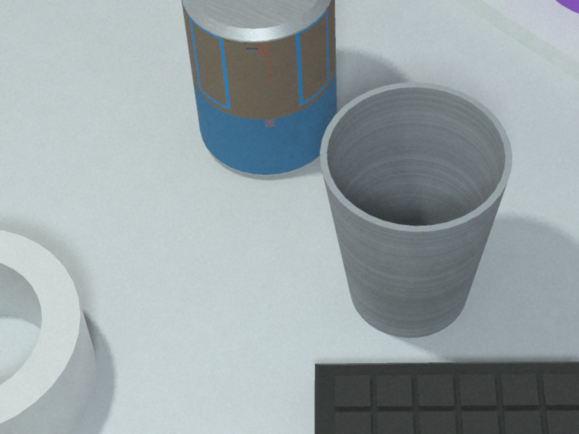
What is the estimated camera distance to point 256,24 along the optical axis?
2.130ft

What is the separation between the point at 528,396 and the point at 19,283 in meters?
0.242

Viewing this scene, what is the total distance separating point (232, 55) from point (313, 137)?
80mm

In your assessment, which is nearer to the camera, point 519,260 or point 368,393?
point 368,393

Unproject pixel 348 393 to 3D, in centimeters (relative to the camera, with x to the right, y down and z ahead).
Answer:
(2.7, 8.1, 63.8)

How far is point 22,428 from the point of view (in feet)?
2.009

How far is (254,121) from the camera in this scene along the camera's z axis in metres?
0.696

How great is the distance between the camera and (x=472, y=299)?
685 millimetres

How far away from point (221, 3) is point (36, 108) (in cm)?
16.1

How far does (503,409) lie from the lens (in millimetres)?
633

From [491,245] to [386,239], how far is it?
0.127 meters

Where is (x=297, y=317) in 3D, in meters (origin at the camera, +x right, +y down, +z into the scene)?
(0.004, 0.049, 0.683)

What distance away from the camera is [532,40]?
0.775 m

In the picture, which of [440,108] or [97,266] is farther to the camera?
[97,266]

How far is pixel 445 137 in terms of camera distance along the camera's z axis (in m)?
0.645

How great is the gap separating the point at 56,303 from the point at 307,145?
0.162 meters

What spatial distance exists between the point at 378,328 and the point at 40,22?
0.285m

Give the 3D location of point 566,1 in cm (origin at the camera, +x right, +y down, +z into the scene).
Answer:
(15.4, -12.0, 77.8)

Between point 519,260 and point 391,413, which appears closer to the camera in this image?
point 391,413

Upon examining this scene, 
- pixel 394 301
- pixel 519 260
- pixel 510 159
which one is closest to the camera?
pixel 510 159

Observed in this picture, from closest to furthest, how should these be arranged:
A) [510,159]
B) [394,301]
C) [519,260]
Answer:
[510,159] < [394,301] < [519,260]

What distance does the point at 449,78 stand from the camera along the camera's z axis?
0.771m

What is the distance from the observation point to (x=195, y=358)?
0.672 meters
